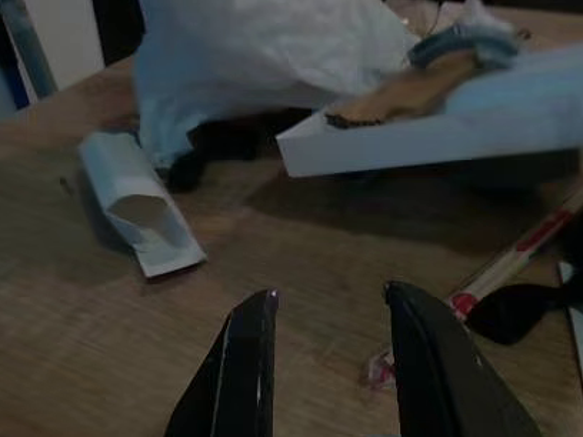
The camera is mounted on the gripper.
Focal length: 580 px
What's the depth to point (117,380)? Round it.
I'd say 19cm.

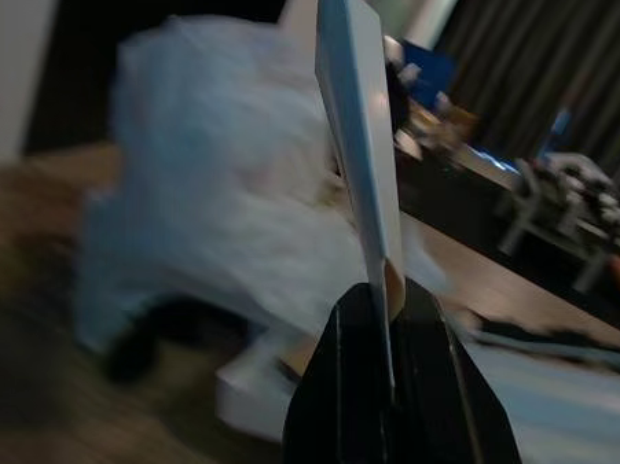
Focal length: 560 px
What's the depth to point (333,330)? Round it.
I'd say 8cm.

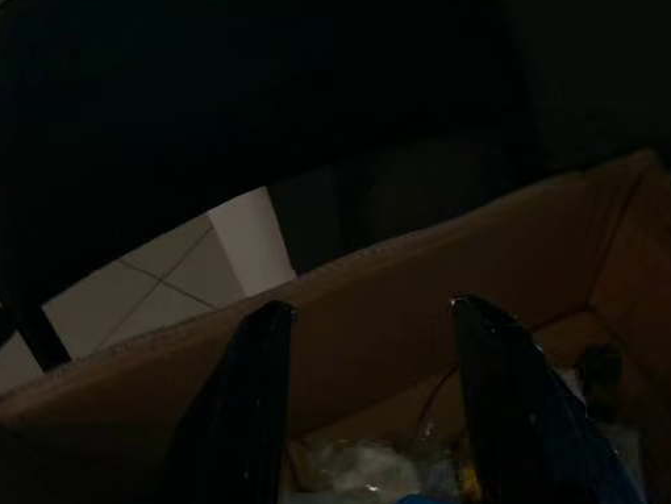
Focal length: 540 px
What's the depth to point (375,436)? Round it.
I'd say 40cm.

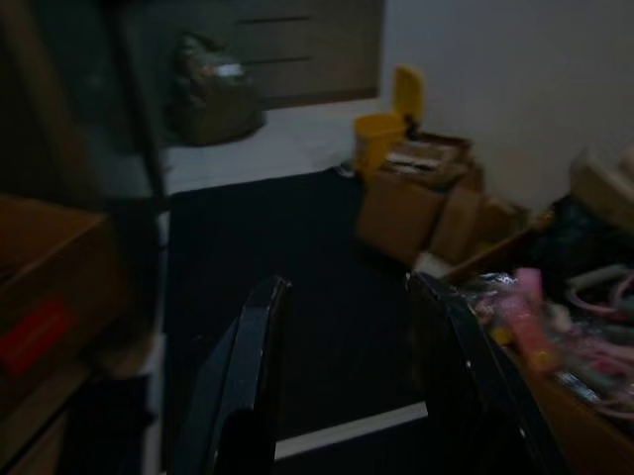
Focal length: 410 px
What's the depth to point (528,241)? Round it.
I'd say 93cm.

